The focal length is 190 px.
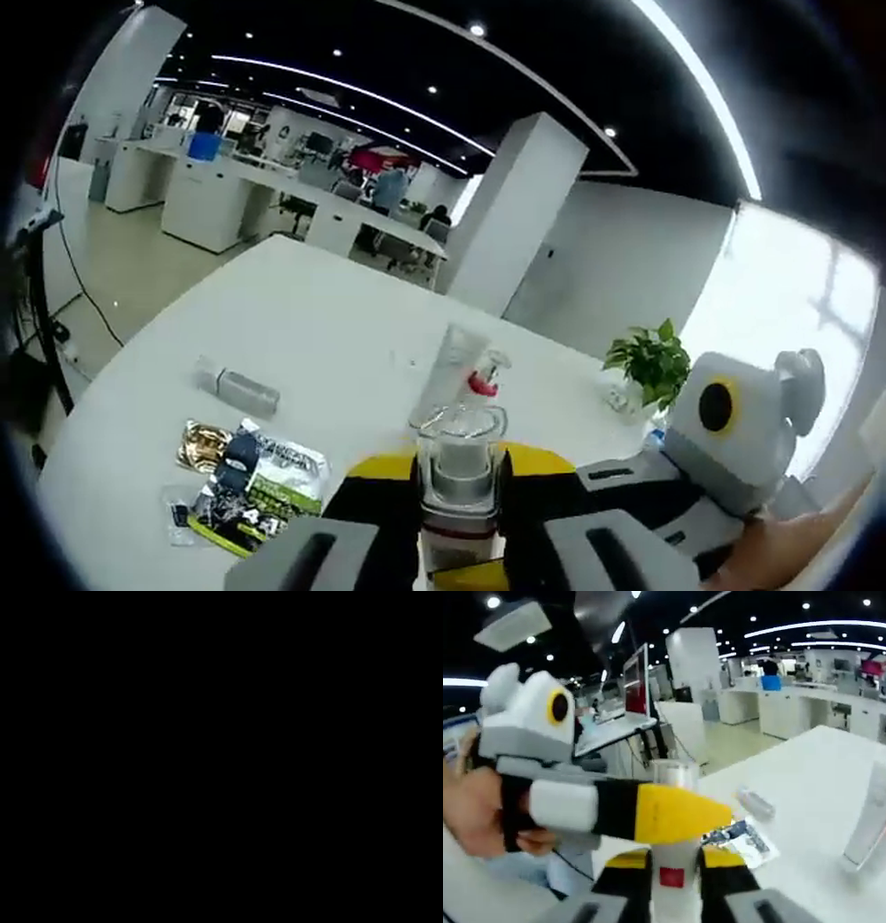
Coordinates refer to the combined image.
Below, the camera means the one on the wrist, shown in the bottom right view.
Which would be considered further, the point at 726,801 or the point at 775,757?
the point at 775,757

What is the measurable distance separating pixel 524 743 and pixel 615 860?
84 millimetres

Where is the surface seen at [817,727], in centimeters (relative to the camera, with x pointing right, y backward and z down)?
(80.5, -72.3, -16.9)

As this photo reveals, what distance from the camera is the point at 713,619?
3611mm

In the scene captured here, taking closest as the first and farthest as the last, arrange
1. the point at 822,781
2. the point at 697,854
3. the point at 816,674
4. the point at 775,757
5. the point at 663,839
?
the point at 663,839
the point at 697,854
the point at 822,781
the point at 775,757
the point at 816,674

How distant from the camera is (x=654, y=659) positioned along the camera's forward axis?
16.692ft

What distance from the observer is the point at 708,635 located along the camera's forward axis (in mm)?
4022

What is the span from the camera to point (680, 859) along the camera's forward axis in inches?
3.60

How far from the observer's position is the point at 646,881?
0.248 ft

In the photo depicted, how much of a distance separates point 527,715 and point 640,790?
3.18 inches

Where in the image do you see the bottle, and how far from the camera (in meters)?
(674, 887), 0.089 meters

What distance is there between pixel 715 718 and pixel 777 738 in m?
1.871

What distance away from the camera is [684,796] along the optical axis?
0.240 ft

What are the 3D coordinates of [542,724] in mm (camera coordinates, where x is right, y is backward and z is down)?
(-76, -97, -21)

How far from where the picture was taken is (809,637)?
10.793 ft

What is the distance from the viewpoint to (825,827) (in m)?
0.246

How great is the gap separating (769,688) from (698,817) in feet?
10.487

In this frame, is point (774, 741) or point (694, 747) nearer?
point (694, 747)
